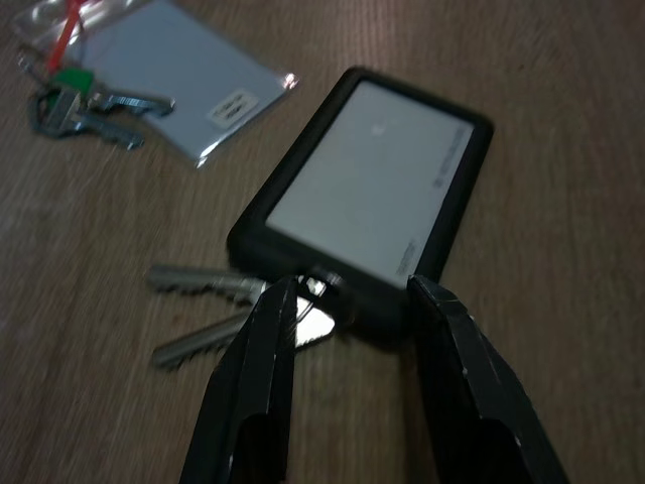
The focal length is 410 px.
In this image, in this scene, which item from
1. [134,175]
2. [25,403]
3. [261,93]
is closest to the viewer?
[25,403]

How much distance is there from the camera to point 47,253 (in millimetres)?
140

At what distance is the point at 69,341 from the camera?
0.416 feet

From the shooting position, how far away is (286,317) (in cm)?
9.6

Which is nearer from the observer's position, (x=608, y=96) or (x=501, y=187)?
(x=501, y=187)

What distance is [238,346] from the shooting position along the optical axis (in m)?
0.083

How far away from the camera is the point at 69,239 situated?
0.143 m

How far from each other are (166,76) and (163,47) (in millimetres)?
19

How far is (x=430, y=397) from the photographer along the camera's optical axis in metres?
0.092

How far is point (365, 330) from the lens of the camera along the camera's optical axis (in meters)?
0.130

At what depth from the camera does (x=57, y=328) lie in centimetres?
12.8

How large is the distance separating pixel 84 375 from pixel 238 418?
8.1 centimetres

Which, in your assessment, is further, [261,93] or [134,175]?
[261,93]

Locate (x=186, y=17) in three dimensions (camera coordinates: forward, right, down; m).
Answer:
(0.197, -0.066, -0.112)

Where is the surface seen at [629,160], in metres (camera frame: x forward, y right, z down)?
(0.169, 0.130, -0.036)

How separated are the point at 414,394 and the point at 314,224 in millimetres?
64

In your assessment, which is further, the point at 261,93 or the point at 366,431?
the point at 261,93

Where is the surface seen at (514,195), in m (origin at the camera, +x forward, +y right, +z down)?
(0.159, 0.076, -0.020)

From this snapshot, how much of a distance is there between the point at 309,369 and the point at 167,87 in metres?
0.134

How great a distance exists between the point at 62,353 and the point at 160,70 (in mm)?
125

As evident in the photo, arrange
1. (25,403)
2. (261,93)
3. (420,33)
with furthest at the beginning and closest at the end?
(420,33)
(261,93)
(25,403)

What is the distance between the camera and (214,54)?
0.187m
